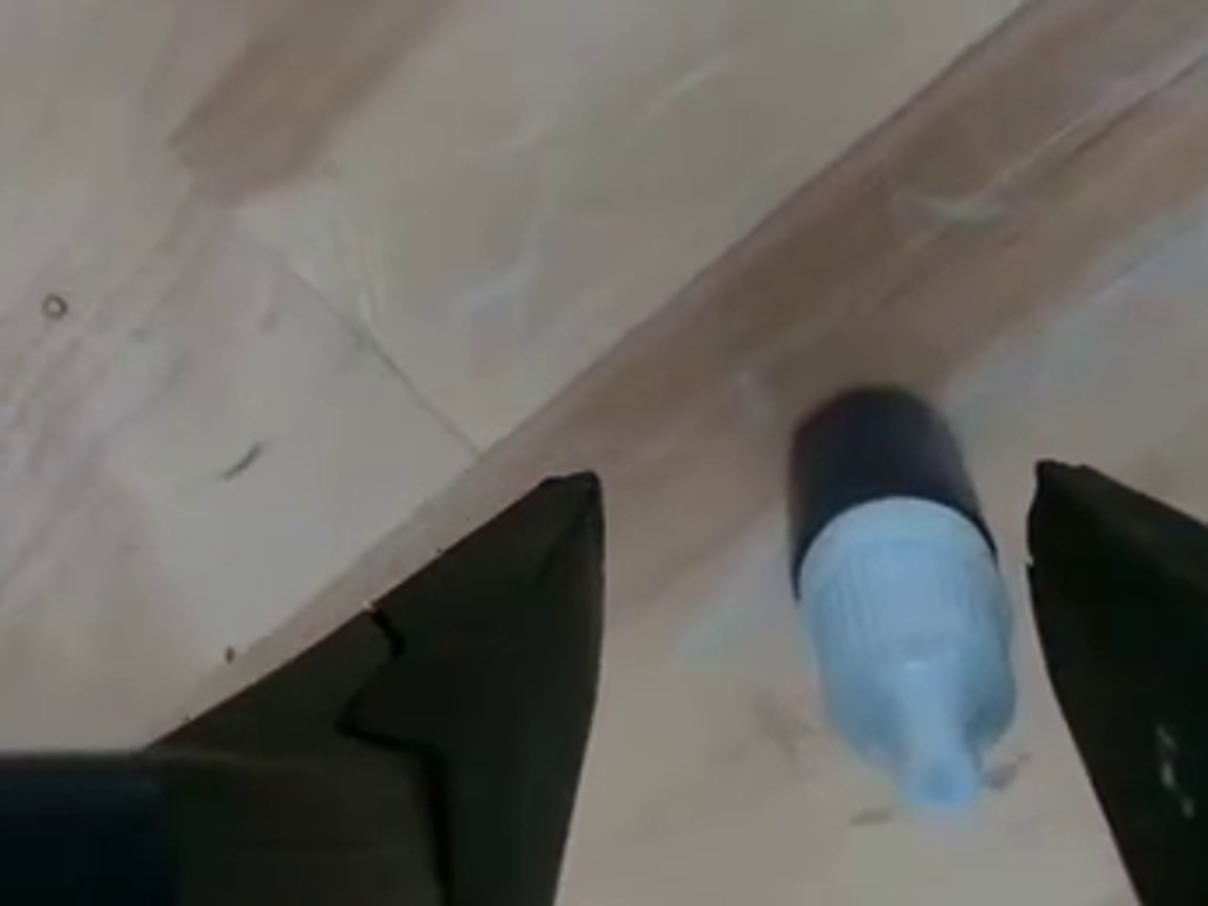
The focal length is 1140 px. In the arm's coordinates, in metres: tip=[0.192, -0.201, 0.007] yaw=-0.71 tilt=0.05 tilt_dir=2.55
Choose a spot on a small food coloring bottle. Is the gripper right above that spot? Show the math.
Small food coloring bottle: pixel (901, 585)
Where the gripper would land: (807, 495)
Gap right in the picture ~ 0.007 m
Gap up in the picture ~ 0.001 m
Picture right, in the arm's axes = (cos(yaw), sin(yaw)) = (cos(-0.71), sin(-0.71)) = (0.758, -0.652)
Picture up, in the arm's axes = (-sin(yaw), cos(yaw)) = (0.652, 0.758)
Move = gap right * picture right + gap up * picture up = 0.007 * (0.758, -0.652) + 0.001 * (0.652, 0.758) = (0.006, -0.004) m
Target = tip + move = (0.192, -0.201) + (0.006, -0.004) = (0.198, -0.205) m
Distance to move = sqrt(0.006**2 + (-0.004)**2) = 0.007 m
Lined up (within 0.02 m)? 0.007 < 0.02, so yes
